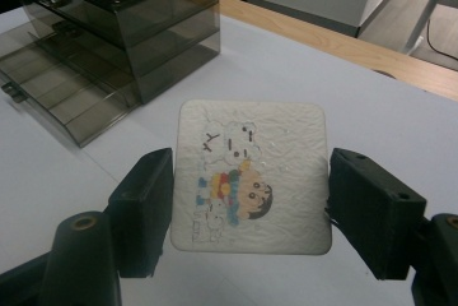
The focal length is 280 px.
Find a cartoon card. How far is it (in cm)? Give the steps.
Location: (251, 191)
Edges: (175, 175), (327, 179)
Size in pixels = sqrt((327 - 175)^2 + (179 - 175)^2) = 152 px
Real size ≈ 5.2 cm
Depth = focal length * real size / size in pixels = 280 * 5.2 / 152 = 9.6 cm
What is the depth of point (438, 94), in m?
0.30
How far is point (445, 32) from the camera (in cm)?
150.7
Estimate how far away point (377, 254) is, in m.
0.07
